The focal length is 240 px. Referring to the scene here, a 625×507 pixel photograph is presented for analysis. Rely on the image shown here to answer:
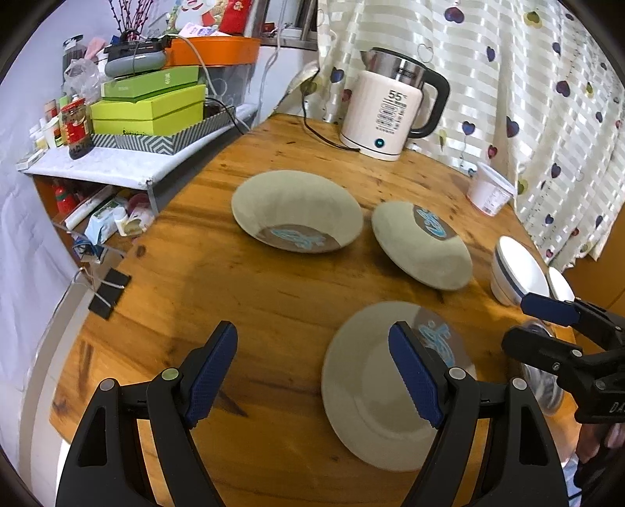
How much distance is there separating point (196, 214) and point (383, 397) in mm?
264

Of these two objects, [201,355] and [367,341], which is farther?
[367,341]

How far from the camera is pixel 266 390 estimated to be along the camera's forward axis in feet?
0.50

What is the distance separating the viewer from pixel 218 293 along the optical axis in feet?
0.64

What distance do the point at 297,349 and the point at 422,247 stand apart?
20.3 cm

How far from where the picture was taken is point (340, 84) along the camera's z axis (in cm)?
49.5

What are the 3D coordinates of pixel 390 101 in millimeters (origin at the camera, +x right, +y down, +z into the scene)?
(154, -305, 367)

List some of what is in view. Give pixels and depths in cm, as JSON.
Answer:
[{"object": "white lidded tub", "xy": [488, 189], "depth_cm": 39.2}, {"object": "round wooden table", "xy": [242, 289], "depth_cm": 20.4}, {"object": "white electric kettle", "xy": [389, 113], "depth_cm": 38.5}]

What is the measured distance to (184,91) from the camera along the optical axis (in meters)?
0.32

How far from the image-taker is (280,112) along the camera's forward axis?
22.31 inches

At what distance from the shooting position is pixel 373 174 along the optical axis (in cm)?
39.9

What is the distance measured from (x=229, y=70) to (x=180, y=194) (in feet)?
1.43

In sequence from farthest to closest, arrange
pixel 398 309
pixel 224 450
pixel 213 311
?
pixel 398 309, pixel 213 311, pixel 224 450

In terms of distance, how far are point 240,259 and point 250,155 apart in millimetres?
225

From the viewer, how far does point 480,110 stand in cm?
47.0

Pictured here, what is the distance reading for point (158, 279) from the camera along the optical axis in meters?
0.19

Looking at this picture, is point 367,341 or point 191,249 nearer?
point 367,341

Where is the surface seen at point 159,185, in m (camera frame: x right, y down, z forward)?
(-0.259, -0.131, 0.339)
